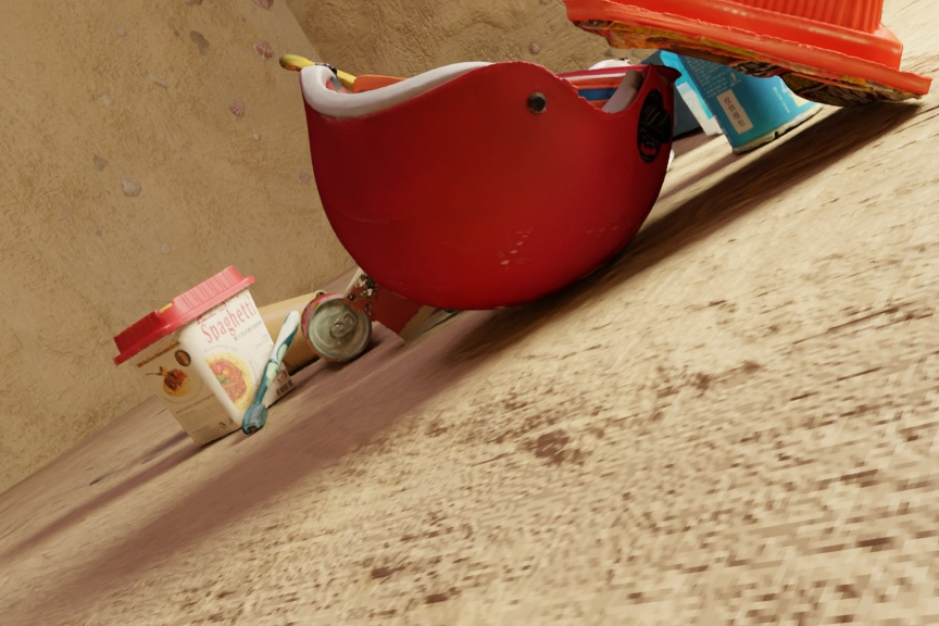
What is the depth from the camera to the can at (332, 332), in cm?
90.5
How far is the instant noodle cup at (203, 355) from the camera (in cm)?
88.8
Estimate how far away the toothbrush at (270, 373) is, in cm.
85.1
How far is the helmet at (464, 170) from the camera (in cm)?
58.8
